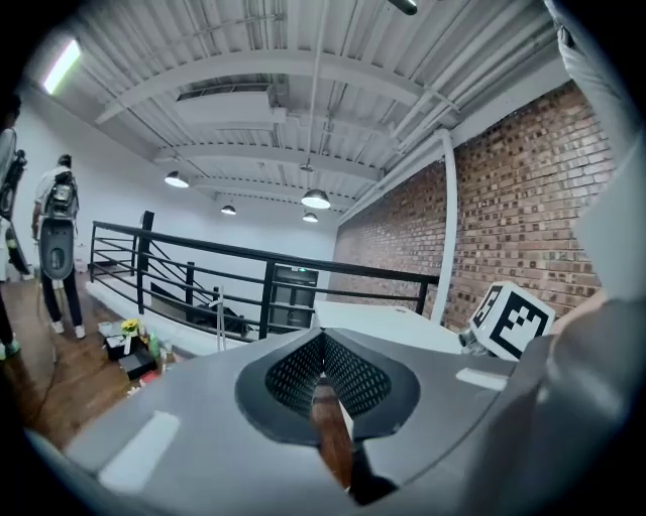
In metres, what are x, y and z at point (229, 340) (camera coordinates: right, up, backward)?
(-0.793, -0.728, -1.082)

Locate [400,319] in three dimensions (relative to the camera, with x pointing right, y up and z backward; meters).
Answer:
(0.383, -0.323, -0.674)

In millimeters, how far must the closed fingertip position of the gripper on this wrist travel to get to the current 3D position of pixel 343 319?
566

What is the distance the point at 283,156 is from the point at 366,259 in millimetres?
2730

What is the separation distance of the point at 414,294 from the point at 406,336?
1395 mm

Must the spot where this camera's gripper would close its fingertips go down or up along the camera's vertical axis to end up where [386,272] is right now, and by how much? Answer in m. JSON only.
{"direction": "down", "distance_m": 0.098}

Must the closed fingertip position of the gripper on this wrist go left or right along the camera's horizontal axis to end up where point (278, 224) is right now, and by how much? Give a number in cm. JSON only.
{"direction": "left", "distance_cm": 167.0}

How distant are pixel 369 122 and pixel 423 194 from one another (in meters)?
1.250

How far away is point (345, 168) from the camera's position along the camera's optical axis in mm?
2815

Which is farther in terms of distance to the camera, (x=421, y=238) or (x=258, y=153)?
(x=258, y=153)

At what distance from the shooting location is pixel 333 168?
9.147ft

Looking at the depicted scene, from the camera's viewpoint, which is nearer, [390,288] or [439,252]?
[439,252]

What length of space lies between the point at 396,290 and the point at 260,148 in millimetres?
3560

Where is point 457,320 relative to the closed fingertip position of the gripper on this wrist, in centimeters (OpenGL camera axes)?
(115.1, -51.6, -88.5)

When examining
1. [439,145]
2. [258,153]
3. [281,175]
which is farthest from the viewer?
[281,175]

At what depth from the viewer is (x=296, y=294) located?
6784 mm

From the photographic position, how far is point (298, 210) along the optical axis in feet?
18.501

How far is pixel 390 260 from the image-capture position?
2.292m

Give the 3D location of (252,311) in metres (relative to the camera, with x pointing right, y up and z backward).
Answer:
(-2.935, -2.399, -5.859)

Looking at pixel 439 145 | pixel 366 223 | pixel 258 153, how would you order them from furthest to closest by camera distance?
pixel 366 223 → pixel 258 153 → pixel 439 145

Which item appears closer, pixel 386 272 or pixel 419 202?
pixel 386 272

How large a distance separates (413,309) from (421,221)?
1.101 m

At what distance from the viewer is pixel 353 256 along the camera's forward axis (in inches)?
160.02

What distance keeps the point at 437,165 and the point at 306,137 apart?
84.48 inches

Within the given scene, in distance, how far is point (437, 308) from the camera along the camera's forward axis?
3.609 ft

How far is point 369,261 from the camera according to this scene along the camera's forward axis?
302.9 centimetres

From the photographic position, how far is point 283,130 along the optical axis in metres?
2.149
